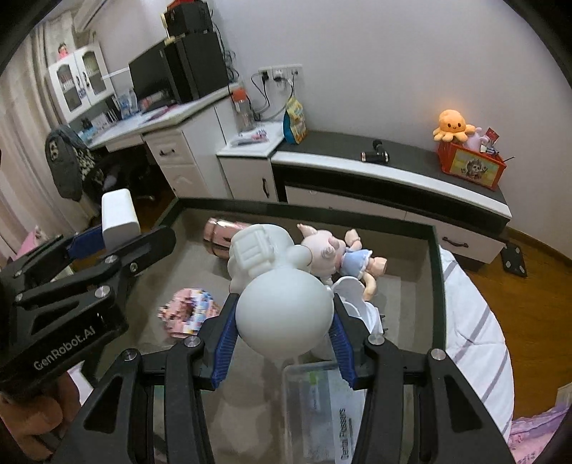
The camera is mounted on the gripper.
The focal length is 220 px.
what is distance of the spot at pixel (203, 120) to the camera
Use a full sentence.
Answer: The spot at pixel (203, 120) is at a depth of 89.0 cm.
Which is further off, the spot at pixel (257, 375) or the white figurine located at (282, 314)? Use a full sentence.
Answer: Comparing how far the spot at pixel (257, 375) and the white figurine located at (282, 314) are from the camera, the farther is the spot at pixel (257, 375).
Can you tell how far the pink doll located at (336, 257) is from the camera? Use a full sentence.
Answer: The depth at the pink doll located at (336, 257) is 17.7 cm.
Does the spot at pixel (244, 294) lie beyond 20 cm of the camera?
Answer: No.
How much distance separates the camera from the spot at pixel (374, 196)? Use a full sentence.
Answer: The camera is separated from the spot at pixel (374, 196) by 89.2 cm.
